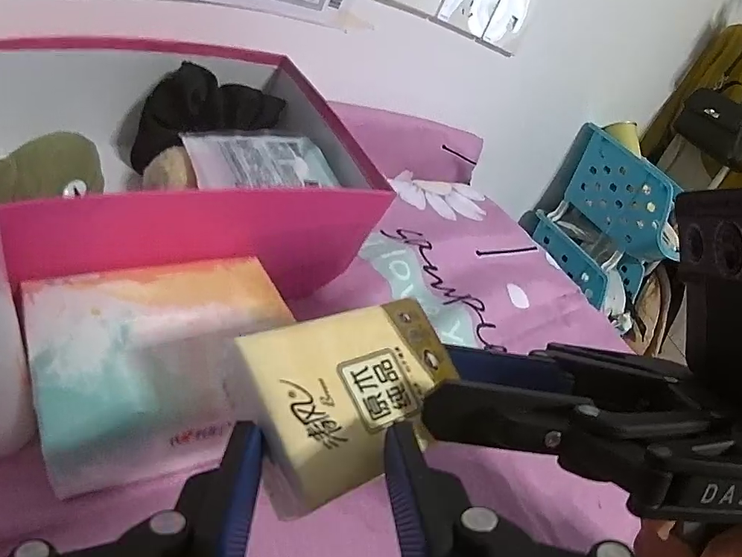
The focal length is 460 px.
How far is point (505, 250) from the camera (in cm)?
46.1
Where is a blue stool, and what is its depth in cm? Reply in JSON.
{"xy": [603, 204], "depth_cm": 73.8}
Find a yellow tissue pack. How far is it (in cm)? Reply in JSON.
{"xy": [342, 406], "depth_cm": 12.7}
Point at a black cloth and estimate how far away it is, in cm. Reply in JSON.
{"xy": [200, 100], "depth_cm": 28.9}
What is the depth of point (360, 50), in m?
0.405
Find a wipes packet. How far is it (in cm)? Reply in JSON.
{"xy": [260, 163], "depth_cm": 26.6}
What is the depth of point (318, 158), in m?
0.294
